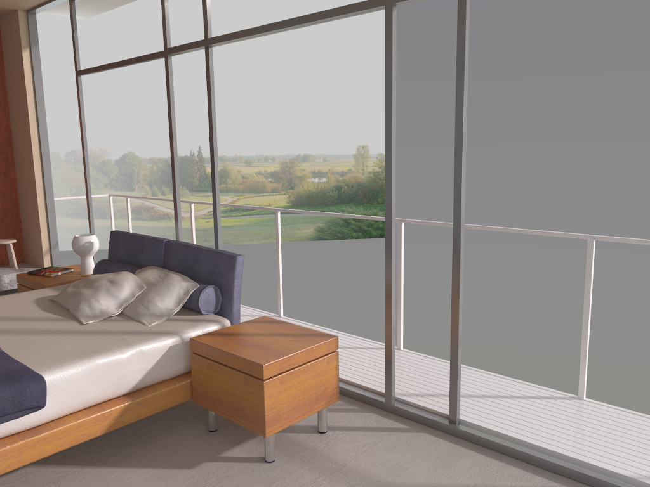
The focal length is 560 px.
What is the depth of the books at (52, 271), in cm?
496.0
